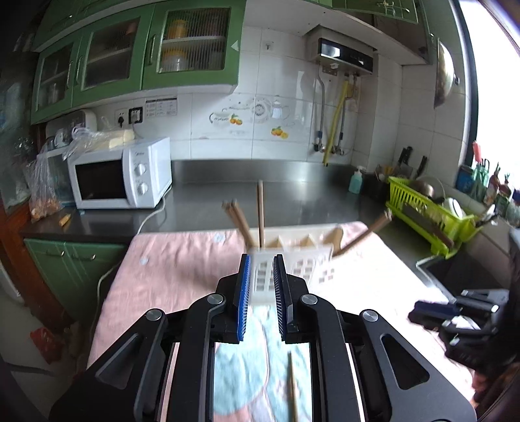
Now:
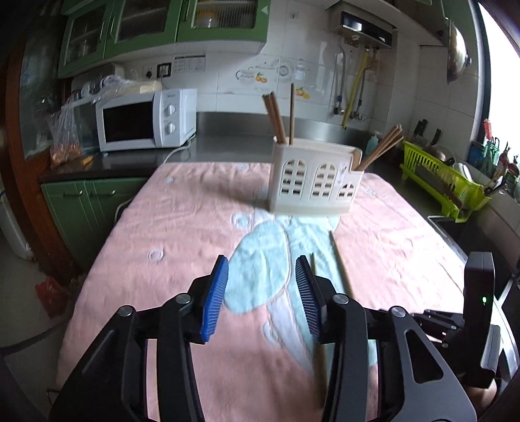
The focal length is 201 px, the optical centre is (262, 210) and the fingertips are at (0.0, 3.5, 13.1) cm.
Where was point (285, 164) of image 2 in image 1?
[258, 266]
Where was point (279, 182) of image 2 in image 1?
[253, 282]
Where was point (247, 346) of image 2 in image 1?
out of view
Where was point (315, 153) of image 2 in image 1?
[289, 253]
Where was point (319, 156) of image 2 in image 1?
[294, 254]
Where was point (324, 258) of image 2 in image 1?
[302, 355]
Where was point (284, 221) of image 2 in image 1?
[262, 314]
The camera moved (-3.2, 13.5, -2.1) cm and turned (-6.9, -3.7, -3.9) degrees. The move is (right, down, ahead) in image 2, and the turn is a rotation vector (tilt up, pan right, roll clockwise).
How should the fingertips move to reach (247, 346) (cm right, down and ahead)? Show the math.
In image 1: out of view, so can't triangulate
Estimated depth ≈ 18.4 cm
Right of the camera ≈ -1.6 cm
Down from the camera ≈ 15.1 cm
Offset = (right, down, depth) - fingertips = (-1.6, 15.1, 18.4) - (0.0, 3.5, 13.1) = (-1.6, 11.6, 5.3) cm
Would closing now pinch that exact spot? no
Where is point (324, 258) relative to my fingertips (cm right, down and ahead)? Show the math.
In image 1: (302, 355)
Lens distortion: too large to triangulate
Estimated depth ≈ 31.2 cm
Right of the camera ≈ 10.3 cm
Down from the camera ≈ 8.0 cm
Offset = (right, down, depth) - fingertips = (10.3, 8.0, 31.2) - (0.0, 3.5, 13.1) = (10.3, 4.5, 18.1) cm
Would closing now pinch that exact spot? no
